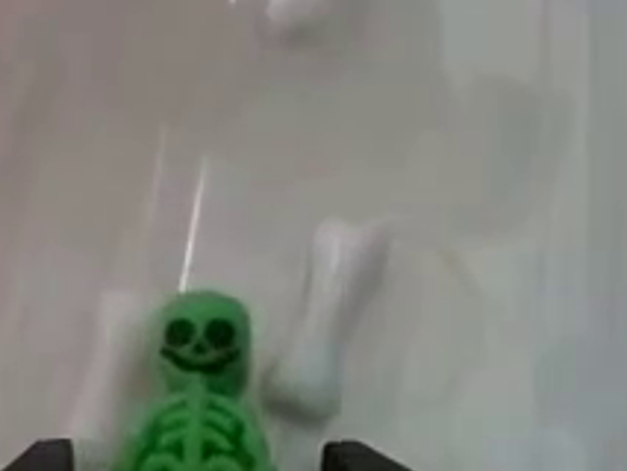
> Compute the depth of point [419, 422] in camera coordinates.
115 millimeters
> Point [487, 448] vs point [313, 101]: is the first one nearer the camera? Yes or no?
yes
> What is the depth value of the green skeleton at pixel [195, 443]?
102 millimeters
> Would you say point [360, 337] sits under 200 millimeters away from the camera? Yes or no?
yes
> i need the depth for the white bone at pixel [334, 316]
119 millimeters
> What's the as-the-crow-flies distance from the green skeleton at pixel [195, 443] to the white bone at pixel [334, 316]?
26 millimeters
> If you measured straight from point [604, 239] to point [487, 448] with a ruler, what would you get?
31 millimeters
